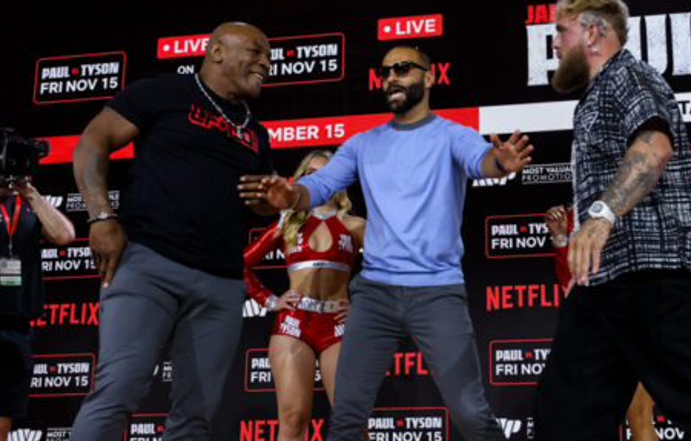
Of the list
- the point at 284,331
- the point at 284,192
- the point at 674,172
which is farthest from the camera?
the point at 284,331

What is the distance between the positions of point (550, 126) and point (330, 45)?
1614mm

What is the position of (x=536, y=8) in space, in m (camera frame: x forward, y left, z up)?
(5.85, -1.26, 1.39)

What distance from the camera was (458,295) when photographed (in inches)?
121

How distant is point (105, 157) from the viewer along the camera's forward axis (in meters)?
2.90

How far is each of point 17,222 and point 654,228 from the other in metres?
3.34

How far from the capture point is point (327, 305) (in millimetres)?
3936

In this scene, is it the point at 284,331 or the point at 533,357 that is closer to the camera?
the point at 284,331

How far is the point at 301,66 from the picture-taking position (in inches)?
244

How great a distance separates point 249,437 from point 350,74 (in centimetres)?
244

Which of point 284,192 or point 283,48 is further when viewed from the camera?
point 283,48

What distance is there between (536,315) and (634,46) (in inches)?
71.1

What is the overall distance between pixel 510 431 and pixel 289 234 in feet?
6.80

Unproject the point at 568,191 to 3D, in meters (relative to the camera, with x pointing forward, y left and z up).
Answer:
(5.48, -1.38, 0.18)

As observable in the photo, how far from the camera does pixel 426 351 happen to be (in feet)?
10.1

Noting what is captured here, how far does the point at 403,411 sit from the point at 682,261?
10.9 ft

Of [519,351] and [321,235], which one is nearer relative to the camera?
[321,235]

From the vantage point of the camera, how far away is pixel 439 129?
326 centimetres

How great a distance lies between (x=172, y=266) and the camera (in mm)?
2792

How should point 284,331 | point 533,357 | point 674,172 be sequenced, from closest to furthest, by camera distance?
point 674,172, point 284,331, point 533,357

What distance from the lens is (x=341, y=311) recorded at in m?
3.94

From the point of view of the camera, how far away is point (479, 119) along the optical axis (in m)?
5.76

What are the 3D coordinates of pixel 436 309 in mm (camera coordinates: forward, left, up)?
(3040, -309, -301)
